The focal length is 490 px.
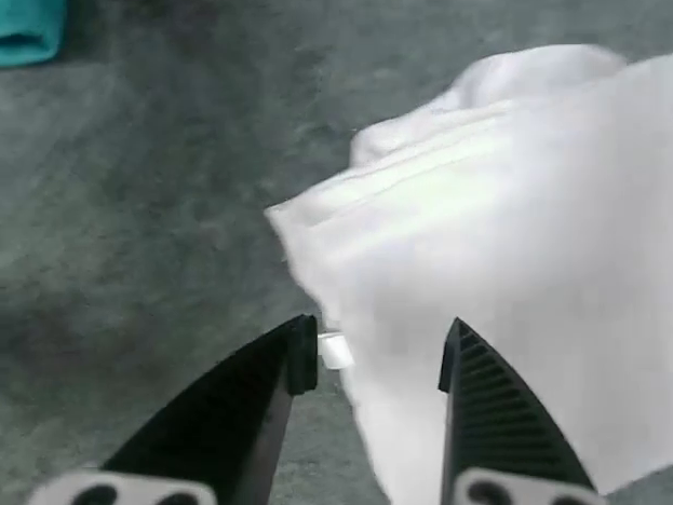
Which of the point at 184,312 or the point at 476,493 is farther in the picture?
the point at 184,312

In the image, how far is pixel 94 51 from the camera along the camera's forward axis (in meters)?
0.17

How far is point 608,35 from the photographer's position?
168 mm

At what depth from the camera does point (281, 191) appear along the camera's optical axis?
181 millimetres

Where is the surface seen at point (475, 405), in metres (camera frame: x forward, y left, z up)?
(0.097, -0.028, -0.030)

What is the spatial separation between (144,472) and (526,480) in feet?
0.20

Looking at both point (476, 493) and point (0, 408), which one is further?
point (0, 408)

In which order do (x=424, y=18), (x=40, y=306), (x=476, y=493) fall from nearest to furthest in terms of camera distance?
(x=476, y=493)
(x=424, y=18)
(x=40, y=306)

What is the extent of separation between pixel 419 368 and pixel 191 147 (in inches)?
4.90

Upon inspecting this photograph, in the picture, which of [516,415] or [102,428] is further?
[102,428]

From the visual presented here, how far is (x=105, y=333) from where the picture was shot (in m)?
0.20

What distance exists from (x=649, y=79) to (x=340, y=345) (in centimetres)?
15.2

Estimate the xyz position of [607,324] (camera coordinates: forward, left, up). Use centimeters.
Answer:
(19.8, -11.2, -3.0)

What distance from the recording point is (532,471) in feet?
0.26

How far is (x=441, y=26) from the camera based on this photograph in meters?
0.17

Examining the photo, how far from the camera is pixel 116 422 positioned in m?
0.21

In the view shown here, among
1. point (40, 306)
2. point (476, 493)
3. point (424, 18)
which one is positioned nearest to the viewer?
point (476, 493)

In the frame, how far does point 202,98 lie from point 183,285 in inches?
2.76

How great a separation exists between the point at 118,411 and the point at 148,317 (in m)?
0.05

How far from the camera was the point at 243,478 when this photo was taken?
0.08 metres

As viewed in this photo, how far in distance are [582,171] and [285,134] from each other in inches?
4.38

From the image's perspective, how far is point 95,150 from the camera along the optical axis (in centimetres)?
17.5

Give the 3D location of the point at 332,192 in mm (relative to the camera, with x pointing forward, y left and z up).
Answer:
(181, 2, 22)
